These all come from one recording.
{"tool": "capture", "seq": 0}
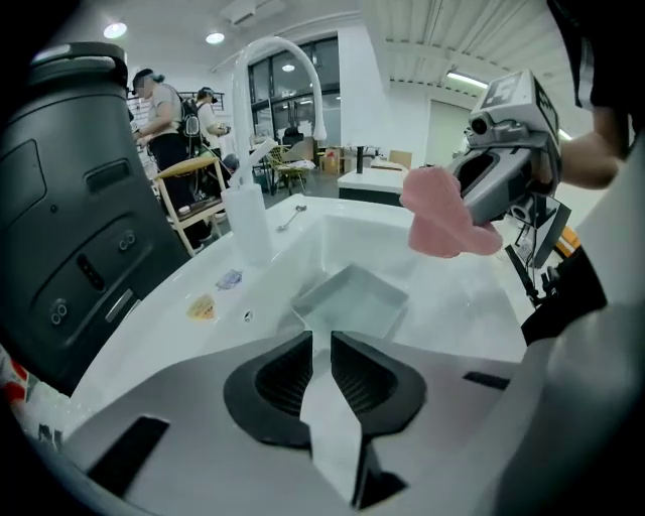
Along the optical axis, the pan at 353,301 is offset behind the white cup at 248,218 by 14.3 centimeters.
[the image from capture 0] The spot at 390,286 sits 32.6 centimeters from the camera.
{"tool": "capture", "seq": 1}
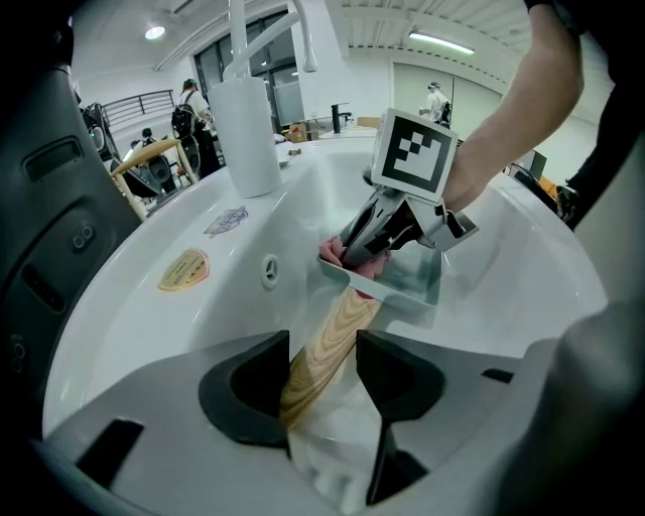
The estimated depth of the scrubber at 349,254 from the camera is 20.1 centimeters.
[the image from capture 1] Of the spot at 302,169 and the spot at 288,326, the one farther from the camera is the spot at 302,169.
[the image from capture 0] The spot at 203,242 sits 128.4 centimeters from the camera.
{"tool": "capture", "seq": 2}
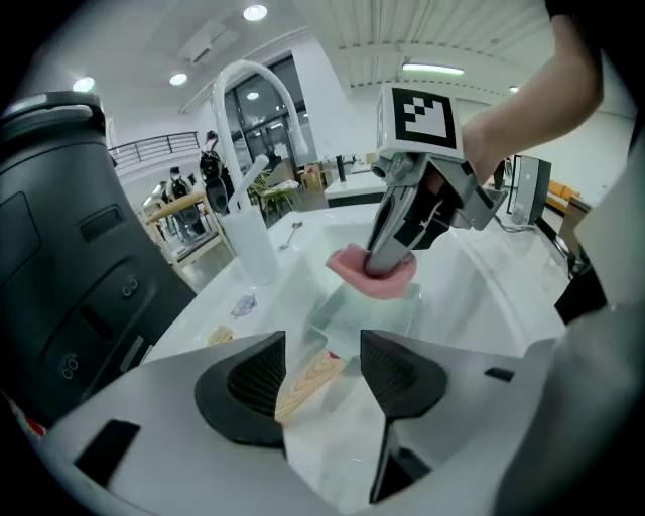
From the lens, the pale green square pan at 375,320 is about 28.7 centimeters away.
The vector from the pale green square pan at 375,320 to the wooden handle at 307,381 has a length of 18.1 centimeters.
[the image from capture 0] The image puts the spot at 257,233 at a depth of 21.0 centimeters.
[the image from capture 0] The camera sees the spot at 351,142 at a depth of 394.7 centimeters.
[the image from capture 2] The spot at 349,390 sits 19.8 centimeters from the camera.
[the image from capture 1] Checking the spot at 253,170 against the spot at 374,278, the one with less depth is the spot at 253,170.
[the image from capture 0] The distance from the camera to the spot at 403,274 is 35.1 centimeters.
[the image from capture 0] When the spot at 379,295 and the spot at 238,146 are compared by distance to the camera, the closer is the spot at 238,146.
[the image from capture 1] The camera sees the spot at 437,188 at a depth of 10.7 centimeters.
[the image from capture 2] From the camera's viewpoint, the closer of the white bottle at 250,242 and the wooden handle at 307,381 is the wooden handle.
